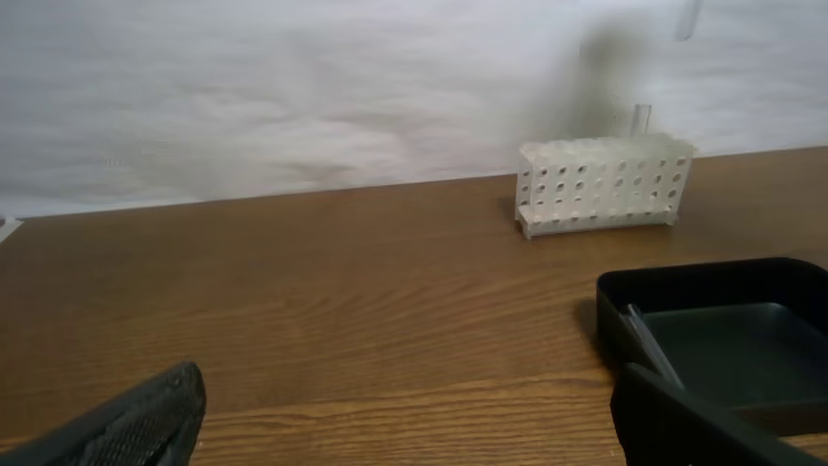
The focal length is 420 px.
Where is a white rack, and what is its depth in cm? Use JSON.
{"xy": [604, 181], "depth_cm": 45.8}
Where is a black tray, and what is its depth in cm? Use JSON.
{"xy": [731, 317], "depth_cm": 34.7}
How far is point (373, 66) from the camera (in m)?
0.56
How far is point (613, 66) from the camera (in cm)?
58.2
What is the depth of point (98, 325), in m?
0.39
